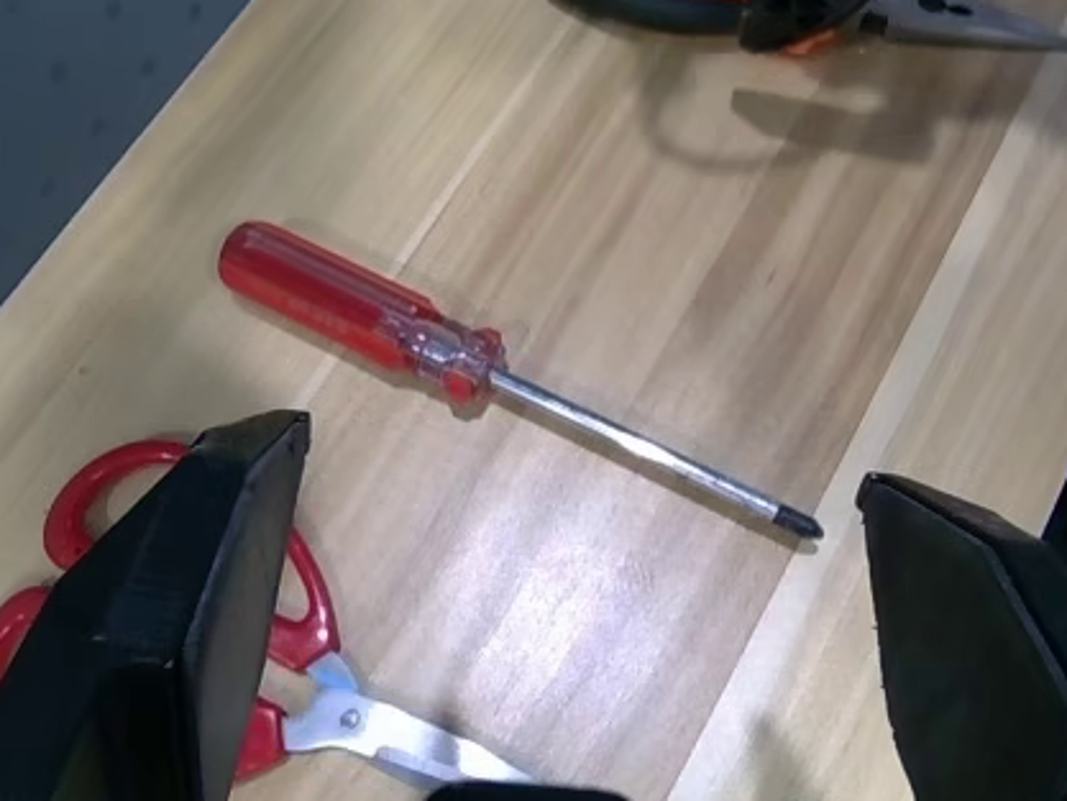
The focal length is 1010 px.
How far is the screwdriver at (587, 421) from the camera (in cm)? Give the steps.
Physical size ≈ 18.0 cm
Edges: (223, 244), (819, 534)
Apparent size = √((819 - 223)² + (534 - 244)²) = 663 px
Depth = focal length · physical size / apparent size = 1010 · 18.0 / 663 = 27.4 cm
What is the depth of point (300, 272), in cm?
28.1
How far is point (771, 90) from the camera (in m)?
0.302
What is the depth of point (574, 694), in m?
0.252
